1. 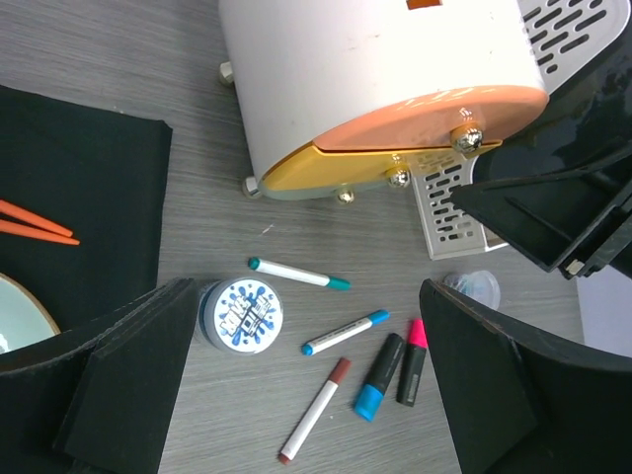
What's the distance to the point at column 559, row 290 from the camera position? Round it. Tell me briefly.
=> Depth: 72 centimeters.
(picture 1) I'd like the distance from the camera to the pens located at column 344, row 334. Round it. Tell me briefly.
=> Depth: 43 centimeters.
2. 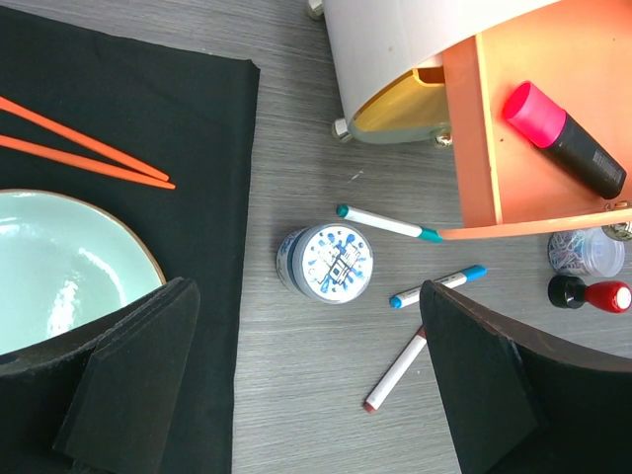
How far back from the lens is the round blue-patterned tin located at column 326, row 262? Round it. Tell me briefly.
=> 30 centimeters from the camera.
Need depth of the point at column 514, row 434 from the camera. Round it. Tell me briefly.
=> About 8 centimeters from the camera.
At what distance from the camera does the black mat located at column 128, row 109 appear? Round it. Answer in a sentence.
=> The black mat located at column 128, row 109 sits about 31 centimeters away.
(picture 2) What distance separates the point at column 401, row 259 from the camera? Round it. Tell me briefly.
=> 40 centimeters, roughly.
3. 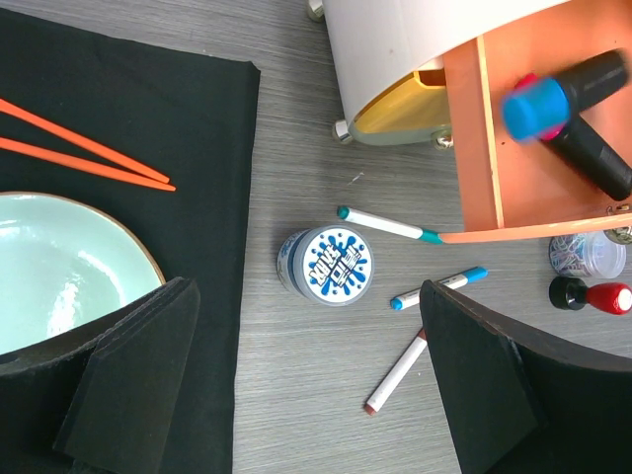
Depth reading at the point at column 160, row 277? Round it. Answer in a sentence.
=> That's 30 centimeters.
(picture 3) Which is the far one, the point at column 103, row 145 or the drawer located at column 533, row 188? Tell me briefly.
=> Farther: the point at column 103, row 145
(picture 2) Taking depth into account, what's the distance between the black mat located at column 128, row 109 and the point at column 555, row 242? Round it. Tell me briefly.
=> Around 49 centimeters.
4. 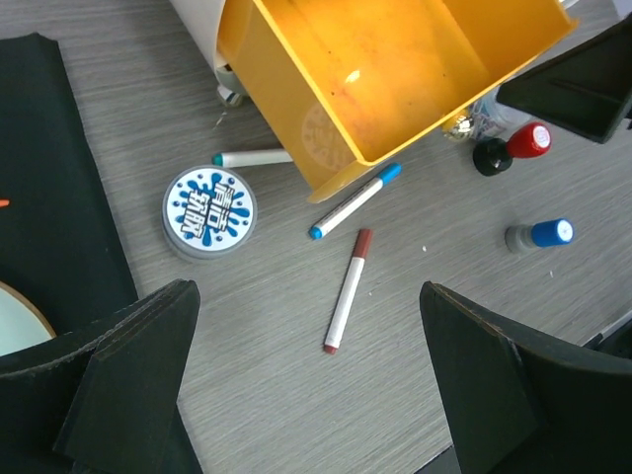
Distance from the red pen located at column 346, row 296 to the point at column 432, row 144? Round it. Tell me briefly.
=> Approximately 20 centimeters.
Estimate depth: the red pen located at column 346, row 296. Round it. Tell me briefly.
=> Around 36 centimeters.
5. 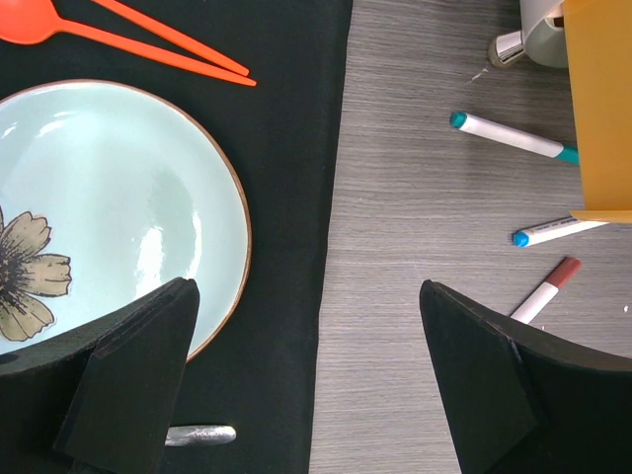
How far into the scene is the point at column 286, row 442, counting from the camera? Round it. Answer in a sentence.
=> It's about 29 centimeters away.
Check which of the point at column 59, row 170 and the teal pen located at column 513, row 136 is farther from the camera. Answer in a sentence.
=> I think the teal pen located at column 513, row 136.
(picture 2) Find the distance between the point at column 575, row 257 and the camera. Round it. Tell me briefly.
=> Approximately 45 centimeters.
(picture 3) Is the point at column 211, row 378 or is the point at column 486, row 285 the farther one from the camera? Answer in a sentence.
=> I'd go with the point at column 486, row 285.
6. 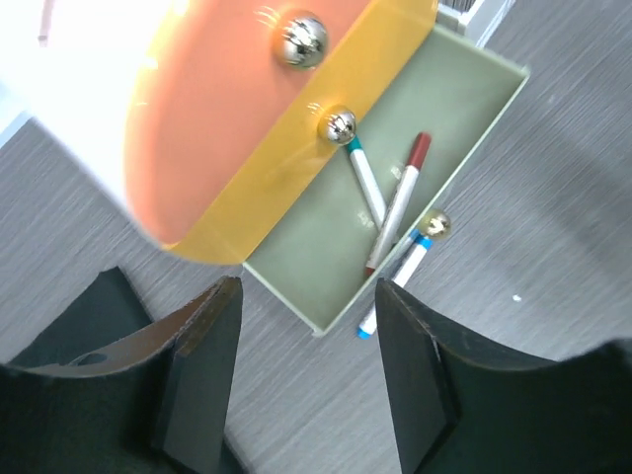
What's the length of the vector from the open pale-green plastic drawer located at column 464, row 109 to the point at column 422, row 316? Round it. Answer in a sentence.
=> My estimate is 23 centimeters.
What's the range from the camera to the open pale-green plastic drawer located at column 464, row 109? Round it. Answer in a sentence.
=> The open pale-green plastic drawer located at column 464, row 109 sits about 29 centimeters away.
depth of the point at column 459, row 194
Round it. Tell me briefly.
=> Depth: 33 centimeters.
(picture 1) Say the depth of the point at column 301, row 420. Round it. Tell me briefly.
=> About 40 centimeters.
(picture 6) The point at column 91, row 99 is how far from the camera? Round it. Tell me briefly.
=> 14 centimeters from the camera.
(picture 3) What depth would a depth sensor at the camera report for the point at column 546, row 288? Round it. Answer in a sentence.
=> I'd estimate 47 centimeters.
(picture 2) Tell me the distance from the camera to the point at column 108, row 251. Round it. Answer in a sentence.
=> It's about 29 centimeters away.
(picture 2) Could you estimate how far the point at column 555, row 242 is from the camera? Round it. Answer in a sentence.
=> It's 47 centimeters away.
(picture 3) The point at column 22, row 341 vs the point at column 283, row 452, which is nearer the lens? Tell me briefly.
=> Should be the point at column 22, row 341.
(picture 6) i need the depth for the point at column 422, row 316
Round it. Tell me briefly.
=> 10 centimeters, roughly.
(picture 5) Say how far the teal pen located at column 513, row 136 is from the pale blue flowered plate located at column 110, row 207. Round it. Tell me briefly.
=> Just about 30 centimeters.
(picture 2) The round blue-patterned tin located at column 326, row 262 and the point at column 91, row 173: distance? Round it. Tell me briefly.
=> Roughly 20 centimeters in a straight line.
